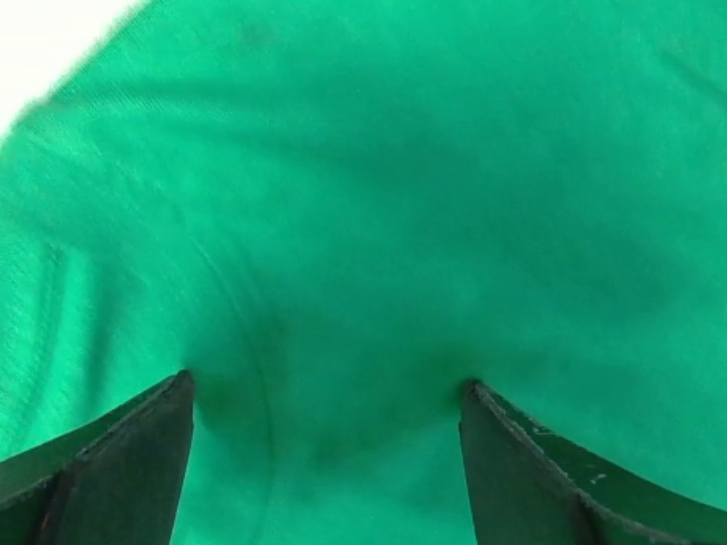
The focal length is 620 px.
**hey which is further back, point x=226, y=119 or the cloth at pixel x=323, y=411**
The cloth at pixel x=323, y=411.

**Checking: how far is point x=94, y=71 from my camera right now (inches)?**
About 5.1 inches.

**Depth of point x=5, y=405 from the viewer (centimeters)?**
About 15.5 centimeters.

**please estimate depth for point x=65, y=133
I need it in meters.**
About 0.133 meters.

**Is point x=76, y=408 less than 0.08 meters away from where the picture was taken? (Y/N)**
N.

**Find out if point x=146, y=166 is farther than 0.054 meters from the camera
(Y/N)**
Y.

